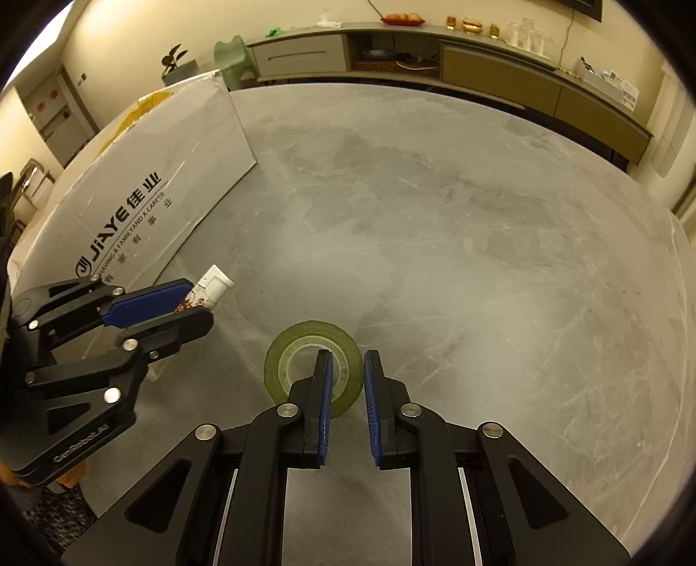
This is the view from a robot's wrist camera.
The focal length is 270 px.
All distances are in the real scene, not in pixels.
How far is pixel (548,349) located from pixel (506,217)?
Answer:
4.5 in
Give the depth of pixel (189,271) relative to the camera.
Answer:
8.2 in
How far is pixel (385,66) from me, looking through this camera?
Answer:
40.2 in
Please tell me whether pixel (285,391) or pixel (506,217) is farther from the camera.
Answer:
pixel (506,217)
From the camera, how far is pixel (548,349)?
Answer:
5.5 in
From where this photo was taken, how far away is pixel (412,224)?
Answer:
7.9 in
